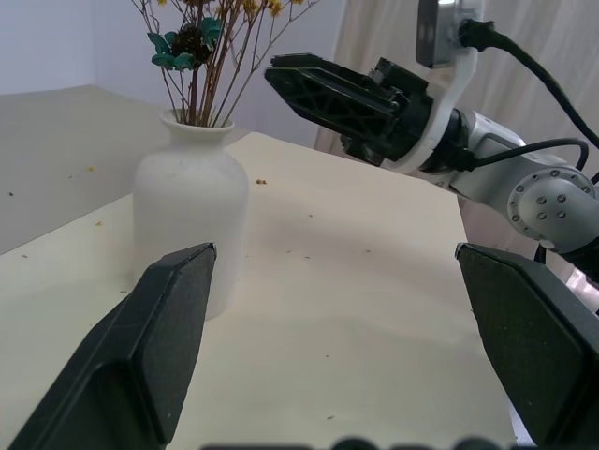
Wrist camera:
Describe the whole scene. A white container holding thin stems with yellow flowers and green leaves stands on a pale tabletop scattered with small bits of debris. A white and black robot arm reaches in from the right, with a light curtain behind it. Two dark gripper fingers frame the view in the foreground.
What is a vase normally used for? Holding and displaying flowers.
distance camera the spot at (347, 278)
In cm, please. 35.7 cm
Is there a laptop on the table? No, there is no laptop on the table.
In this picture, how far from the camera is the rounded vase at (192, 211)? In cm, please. 22.3 cm
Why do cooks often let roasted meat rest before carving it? Resting helps the meat keep more of its juices when it is cut.
